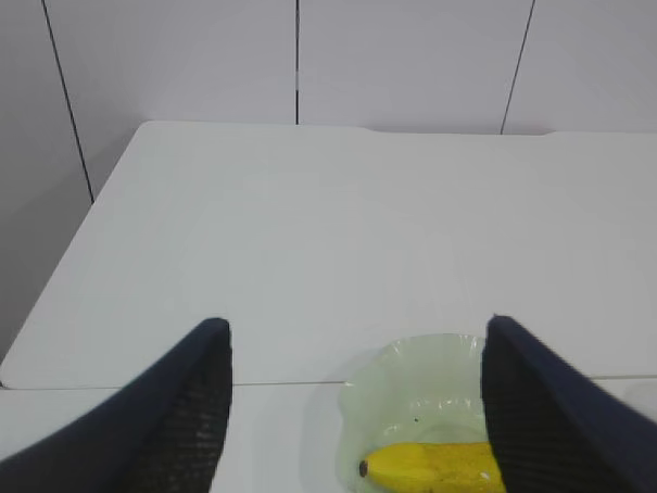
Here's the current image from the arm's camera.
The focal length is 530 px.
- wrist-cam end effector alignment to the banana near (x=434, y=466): Right: 2 inches; down: 10 inches.
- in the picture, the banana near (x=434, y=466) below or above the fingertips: Below.
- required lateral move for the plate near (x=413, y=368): Right.
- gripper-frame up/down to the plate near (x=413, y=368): Down: 9 inches.
